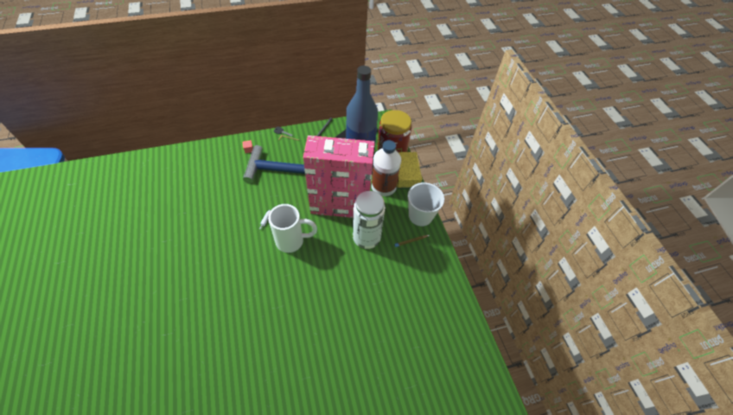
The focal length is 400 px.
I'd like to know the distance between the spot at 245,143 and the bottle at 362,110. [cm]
roughly 37.1 centimetres

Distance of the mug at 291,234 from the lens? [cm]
roughly 88.6 centimetres

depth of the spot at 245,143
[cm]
roughly 109.9 centimetres

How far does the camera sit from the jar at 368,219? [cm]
roughly 84.9 centimetres

